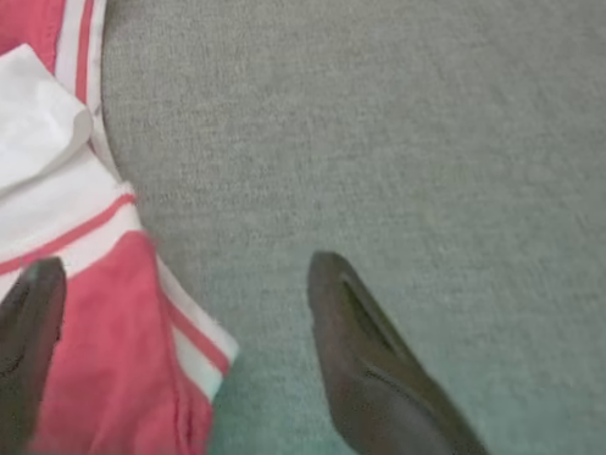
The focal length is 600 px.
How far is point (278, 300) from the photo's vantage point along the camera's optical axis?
149 mm

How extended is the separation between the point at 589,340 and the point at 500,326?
0.063ft

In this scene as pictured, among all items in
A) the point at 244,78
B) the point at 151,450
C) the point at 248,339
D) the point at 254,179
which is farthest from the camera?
the point at 244,78

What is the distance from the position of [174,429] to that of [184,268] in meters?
0.045

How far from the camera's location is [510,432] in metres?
0.139

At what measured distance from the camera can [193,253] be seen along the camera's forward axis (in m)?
0.154

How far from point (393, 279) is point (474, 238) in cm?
2.4

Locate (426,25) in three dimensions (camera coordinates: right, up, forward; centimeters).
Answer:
(3.8, 6.5, 20.4)

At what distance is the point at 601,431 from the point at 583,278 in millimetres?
36

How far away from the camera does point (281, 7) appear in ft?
0.679

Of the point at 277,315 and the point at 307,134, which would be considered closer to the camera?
the point at 277,315

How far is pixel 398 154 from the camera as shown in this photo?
0.175 metres

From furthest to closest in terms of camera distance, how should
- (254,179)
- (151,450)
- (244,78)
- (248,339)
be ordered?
(244,78) → (254,179) → (248,339) → (151,450)

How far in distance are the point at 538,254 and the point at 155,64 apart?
123 millimetres

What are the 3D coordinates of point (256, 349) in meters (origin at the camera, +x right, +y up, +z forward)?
(-0.011, -0.029, 0.142)

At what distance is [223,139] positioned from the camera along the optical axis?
0.569 feet

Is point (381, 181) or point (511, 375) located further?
point (381, 181)

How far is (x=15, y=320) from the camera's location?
0.083 meters

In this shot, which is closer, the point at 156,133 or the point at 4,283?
the point at 4,283

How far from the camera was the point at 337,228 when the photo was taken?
0.526ft

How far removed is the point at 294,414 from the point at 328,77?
10.3cm

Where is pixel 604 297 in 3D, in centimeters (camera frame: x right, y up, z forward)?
(6.9, -1.6, 15.7)

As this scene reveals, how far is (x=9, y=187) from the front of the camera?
14.4cm
